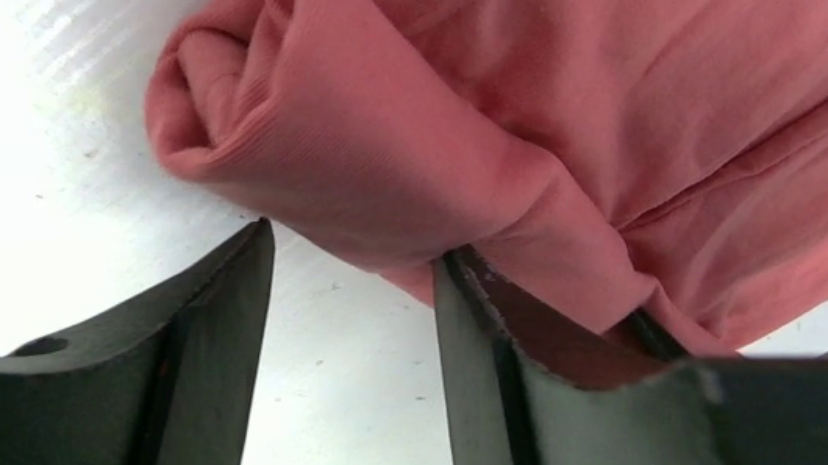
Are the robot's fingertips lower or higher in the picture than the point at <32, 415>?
higher
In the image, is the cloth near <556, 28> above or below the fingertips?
above
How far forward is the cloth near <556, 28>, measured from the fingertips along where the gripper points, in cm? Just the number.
3.0
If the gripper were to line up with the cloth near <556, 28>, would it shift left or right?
right
